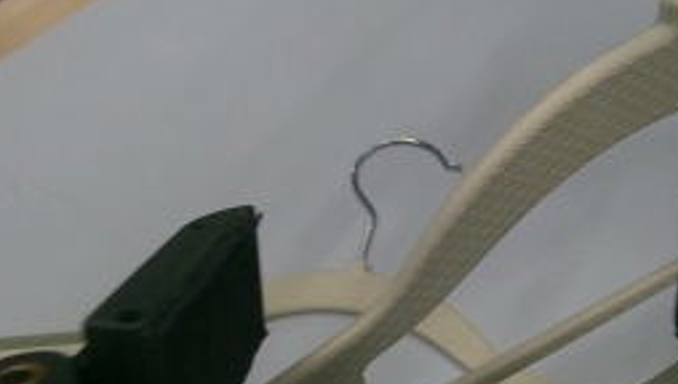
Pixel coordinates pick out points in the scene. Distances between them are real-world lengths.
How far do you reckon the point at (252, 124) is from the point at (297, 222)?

around 7.3cm

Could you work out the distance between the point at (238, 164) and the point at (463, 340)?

around 14.5cm

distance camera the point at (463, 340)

around 22.0cm

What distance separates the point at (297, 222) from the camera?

around 27.2cm

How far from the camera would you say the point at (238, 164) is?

around 30.0cm

